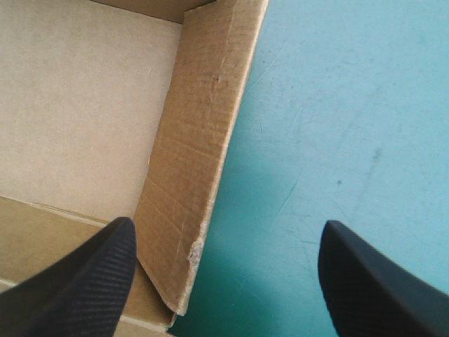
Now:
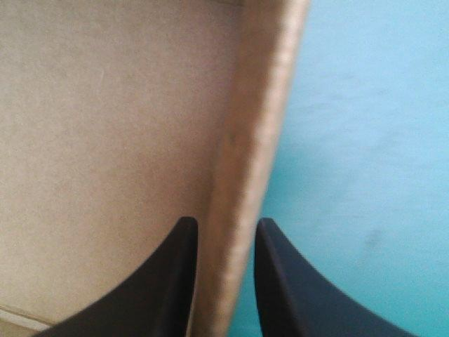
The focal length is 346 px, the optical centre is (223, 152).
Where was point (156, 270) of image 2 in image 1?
on the gripper
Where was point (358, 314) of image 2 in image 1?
on the gripper
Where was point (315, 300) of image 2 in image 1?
on the gripper
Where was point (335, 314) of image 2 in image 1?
on the gripper
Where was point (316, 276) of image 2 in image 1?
on the gripper
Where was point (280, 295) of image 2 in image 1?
on the gripper
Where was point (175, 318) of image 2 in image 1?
on the gripper
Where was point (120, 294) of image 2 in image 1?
on the gripper
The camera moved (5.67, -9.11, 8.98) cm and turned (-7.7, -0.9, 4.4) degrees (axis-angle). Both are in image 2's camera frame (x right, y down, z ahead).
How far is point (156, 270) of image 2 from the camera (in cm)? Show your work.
Match in image 1: it moves with the camera, so can't triangulate
Depth: about 8.4 cm
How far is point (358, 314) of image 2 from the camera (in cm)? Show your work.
Match in image 1: it moves with the camera, so can't triangulate
Depth: about 6.8 cm
